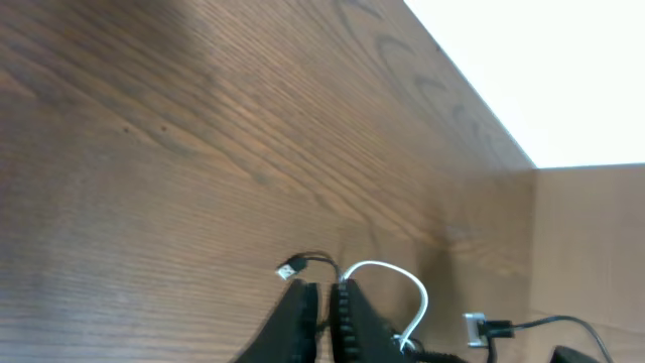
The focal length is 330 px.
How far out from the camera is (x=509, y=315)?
0.790 m

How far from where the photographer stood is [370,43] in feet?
1.430

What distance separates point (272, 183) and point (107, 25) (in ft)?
0.583

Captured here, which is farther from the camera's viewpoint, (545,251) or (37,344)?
(545,251)

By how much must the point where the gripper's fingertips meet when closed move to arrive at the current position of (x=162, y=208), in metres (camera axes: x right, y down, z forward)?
(-0.124, -0.014, 0.155)

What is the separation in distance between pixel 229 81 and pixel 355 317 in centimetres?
26.9

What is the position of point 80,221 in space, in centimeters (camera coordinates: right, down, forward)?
(-16.2, 2.6, 21.5)

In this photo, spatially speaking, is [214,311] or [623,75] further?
[623,75]

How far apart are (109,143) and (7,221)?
0.235 ft

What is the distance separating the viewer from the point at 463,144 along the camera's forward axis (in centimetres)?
63.1

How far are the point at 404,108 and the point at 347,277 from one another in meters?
0.262

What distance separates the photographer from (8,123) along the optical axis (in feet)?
0.631

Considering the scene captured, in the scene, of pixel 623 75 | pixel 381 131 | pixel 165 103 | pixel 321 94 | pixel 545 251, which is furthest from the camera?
pixel 545 251

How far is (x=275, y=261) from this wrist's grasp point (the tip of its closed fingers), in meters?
0.235

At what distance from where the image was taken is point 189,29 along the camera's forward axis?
10.58 inches

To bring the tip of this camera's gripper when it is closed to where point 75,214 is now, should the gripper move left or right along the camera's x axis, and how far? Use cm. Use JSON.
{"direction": "left", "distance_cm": 16.3}

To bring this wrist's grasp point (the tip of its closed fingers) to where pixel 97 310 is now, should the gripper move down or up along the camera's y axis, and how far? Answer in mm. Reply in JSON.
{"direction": "down", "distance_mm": 53}

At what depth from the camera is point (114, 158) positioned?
9.03 inches

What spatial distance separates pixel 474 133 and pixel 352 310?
68.1 centimetres

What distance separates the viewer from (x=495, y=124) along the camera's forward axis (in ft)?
2.483

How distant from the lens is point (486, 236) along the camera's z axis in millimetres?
700

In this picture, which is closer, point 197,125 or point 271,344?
point 271,344

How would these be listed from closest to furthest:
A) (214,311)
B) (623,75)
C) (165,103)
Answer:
(165,103), (214,311), (623,75)

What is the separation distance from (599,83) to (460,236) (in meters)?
0.361

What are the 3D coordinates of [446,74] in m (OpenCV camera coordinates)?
(0.220, -0.194, 0.588)

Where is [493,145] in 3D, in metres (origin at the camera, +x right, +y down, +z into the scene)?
(0.384, -0.083, 0.744)

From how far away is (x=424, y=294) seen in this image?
20.05 inches
